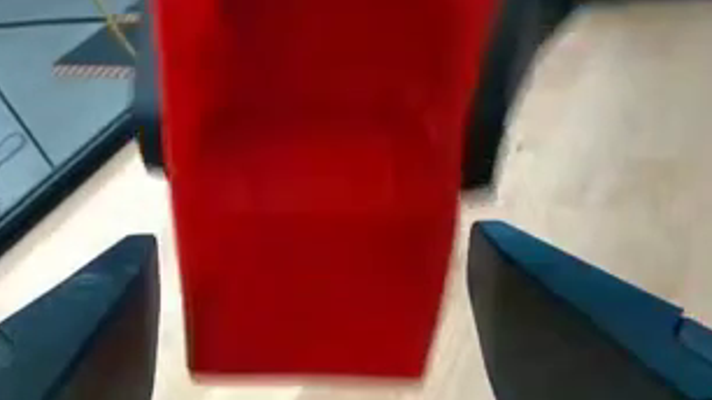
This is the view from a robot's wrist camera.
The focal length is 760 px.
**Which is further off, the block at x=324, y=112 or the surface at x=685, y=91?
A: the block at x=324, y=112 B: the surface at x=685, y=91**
B

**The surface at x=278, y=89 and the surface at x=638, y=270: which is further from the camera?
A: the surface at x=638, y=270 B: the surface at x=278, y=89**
A

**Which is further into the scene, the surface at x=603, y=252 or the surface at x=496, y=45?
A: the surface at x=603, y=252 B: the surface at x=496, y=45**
A

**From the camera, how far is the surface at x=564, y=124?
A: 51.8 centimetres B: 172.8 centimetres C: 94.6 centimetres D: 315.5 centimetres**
A

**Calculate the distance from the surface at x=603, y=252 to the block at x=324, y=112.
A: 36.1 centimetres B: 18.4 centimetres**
A

